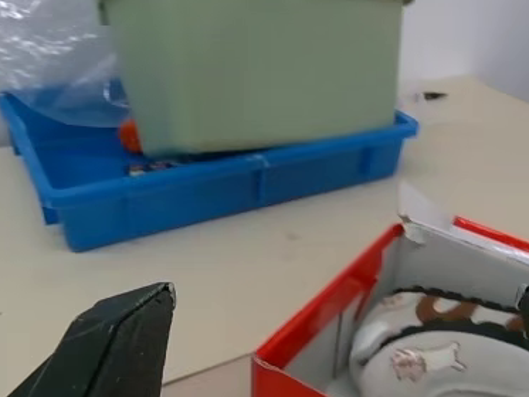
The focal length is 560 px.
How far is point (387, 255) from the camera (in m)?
0.342
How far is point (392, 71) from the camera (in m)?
0.544
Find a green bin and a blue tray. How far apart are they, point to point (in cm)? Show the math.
Green bin: at (203, 73), depth ~ 43.0 cm
Blue tray: at (101, 204), depth ~ 42.2 cm
Offset across the image ~ 12.8 cm
Depth offset = 43.0 - 42.2 = 0.8 cm
Distance = sqrt(offset across the image**2 + depth offset**2) = sqrt(12.8**2 + 0.8**2) = 12.8 cm
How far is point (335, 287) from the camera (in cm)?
28.3
